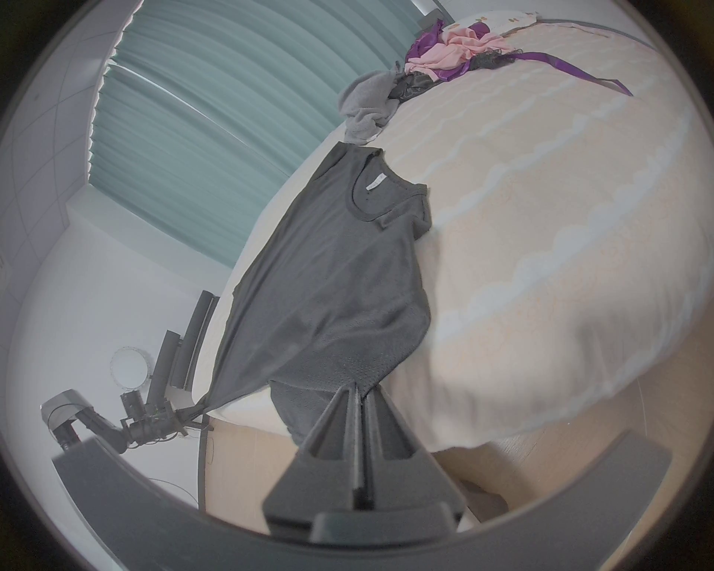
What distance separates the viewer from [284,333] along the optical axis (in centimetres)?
21.4

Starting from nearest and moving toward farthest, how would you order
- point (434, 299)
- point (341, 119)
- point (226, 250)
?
point (434, 299) → point (341, 119) → point (226, 250)

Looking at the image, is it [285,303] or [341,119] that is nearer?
[285,303]

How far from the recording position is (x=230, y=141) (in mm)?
1216

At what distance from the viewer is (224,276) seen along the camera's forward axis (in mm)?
2346

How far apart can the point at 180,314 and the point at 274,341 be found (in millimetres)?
2504

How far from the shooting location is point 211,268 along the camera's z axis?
2200mm

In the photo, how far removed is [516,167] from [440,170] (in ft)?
0.247

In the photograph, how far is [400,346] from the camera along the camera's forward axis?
0.355ft

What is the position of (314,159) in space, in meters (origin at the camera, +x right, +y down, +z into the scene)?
(-0.203, -0.610, 0.819)

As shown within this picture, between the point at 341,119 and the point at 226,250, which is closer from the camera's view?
the point at 341,119

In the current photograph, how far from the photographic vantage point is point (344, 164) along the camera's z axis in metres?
0.347

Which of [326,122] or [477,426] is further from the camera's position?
[326,122]

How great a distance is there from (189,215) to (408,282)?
2621 mm

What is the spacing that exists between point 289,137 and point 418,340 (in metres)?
1.804

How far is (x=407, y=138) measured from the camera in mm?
249

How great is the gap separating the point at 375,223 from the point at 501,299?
0.447ft

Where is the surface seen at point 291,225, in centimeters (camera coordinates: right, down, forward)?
(-14.5, -13.5, 40.7)

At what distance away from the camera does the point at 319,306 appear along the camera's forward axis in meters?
0.186

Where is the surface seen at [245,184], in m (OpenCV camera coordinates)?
(-1.066, -0.973, 1.563)

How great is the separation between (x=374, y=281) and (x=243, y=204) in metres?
2.150

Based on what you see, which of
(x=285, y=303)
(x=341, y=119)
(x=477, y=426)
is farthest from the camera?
(x=341, y=119)

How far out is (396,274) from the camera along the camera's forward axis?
0.433 feet
